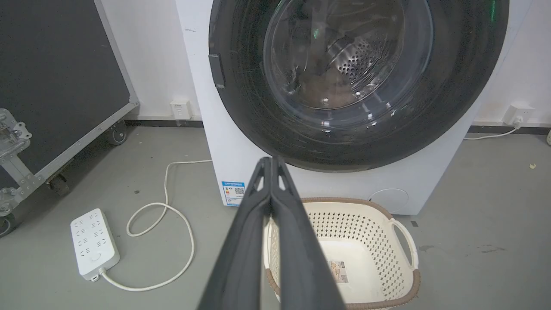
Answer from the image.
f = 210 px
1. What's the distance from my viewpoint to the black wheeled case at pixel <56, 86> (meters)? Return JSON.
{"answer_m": 0.694}
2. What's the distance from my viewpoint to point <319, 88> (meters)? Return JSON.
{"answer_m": 0.473}
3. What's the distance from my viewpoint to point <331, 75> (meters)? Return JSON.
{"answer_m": 0.454}
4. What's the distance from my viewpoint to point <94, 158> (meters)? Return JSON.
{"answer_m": 0.999}
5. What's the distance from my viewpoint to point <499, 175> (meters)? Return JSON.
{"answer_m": 0.799}
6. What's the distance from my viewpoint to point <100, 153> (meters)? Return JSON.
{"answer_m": 1.032}
